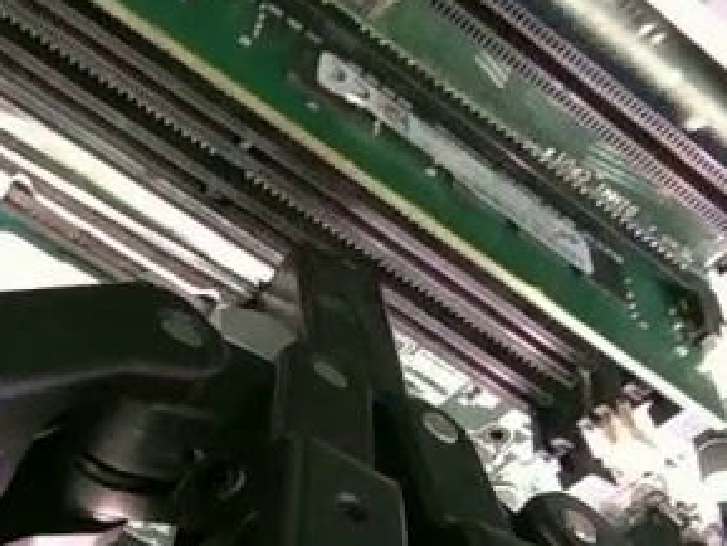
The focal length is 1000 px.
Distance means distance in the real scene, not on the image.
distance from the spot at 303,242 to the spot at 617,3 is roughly 8.1 cm
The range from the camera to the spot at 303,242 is 14.8 cm.
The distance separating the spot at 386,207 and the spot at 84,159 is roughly 4.9 cm.
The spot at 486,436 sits 19.1 cm from the camera.
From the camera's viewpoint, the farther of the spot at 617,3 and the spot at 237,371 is the spot at 237,371.
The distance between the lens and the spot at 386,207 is 15.8 cm.
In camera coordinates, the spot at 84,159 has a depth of 15.8 cm.
